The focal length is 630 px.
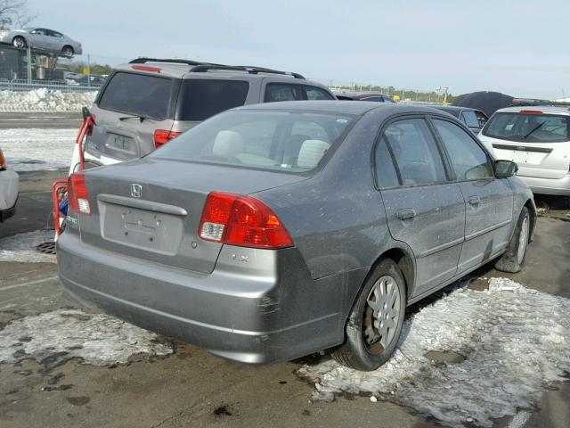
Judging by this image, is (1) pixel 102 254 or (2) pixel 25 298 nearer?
(1) pixel 102 254

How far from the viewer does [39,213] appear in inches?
305

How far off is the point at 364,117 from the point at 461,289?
2305 mm

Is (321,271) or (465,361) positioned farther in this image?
(465,361)

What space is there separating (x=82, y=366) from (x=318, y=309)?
148 centimetres

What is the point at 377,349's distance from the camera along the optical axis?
382 cm

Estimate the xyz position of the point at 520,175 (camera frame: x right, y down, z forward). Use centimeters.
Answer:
(369, -61, 986)

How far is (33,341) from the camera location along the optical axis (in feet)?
13.0

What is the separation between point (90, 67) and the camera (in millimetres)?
40656

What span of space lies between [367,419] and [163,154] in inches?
82.5

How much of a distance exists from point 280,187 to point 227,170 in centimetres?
45

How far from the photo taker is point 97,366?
3.70 m

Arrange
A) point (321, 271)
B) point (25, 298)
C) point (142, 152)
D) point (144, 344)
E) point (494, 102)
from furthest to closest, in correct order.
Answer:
1. point (494, 102)
2. point (142, 152)
3. point (25, 298)
4. point (144, 344)
5. point (321, 271)

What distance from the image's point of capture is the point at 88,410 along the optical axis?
10.6ft

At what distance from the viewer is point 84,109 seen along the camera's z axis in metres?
6.69

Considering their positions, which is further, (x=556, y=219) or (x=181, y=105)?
(x=556, y=219)

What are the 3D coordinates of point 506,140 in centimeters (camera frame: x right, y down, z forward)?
(354, -118, 1007)

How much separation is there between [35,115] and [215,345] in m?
25.5

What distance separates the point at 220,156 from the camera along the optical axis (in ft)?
13.0

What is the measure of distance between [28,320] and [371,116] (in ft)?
8.85

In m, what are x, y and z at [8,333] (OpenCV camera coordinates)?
(-1.80, 0.77, 4.09)

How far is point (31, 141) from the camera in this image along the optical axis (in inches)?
601

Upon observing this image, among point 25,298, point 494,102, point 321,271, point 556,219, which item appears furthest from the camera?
point 494,102
